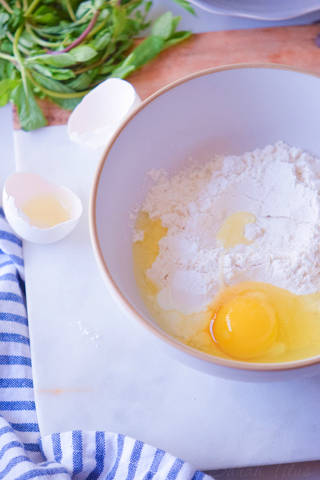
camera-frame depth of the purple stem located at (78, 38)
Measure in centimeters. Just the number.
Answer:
44.1
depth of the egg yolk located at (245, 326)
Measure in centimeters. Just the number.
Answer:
37.2
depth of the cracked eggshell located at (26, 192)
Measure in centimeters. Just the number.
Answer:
41.5
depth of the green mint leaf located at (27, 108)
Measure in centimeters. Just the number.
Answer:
44.1
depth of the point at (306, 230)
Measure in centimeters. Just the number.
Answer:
39.0
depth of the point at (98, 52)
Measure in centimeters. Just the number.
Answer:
45.1
